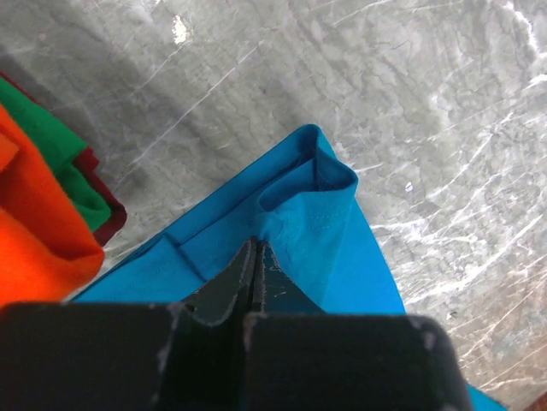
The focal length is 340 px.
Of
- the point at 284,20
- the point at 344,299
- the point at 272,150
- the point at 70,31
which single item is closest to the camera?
the point at 70,31

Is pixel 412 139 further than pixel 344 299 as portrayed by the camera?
No

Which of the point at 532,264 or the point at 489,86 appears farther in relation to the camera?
the point at 532,264

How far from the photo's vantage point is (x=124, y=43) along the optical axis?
143mm

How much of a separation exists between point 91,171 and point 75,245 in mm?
88

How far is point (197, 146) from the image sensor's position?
173 mm

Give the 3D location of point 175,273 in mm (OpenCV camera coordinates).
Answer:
(-58, 39, 200)

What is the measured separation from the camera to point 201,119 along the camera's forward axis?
0.17 m

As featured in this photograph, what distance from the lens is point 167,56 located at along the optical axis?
0.495ft

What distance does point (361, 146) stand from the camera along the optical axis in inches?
8.18

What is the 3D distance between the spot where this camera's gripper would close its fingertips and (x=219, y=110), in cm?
7.3

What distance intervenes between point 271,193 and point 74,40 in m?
0.12

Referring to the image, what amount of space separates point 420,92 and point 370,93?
3.6 centimetres

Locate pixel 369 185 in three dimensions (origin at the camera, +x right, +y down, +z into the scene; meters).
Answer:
(0.065, -0.015, 0.224)

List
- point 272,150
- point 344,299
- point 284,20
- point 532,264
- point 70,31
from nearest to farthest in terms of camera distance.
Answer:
point 70,31 < point 284,20 < point 272,150 < point 344,299 < point 532,264

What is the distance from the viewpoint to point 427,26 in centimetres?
18.7

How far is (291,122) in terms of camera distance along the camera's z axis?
0.18 meters

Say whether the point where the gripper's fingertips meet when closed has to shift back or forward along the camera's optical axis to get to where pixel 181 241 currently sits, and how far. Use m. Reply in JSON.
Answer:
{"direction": "forward", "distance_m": 0.043}

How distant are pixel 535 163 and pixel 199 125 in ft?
0.90

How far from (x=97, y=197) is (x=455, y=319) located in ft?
1.17

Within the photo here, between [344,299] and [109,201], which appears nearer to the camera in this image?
[109,201]

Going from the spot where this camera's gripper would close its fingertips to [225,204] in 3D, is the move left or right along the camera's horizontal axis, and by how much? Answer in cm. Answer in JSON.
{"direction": "left", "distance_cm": 2.1}

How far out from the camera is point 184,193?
0.18 metres

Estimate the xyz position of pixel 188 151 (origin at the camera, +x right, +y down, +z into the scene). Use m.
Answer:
(-0.043, -0.029, 0.173)

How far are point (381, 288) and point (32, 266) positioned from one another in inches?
10.09

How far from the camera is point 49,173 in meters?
0.09

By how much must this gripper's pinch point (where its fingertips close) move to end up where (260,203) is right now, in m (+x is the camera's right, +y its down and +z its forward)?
(-0.001, -0.020, 0.042)
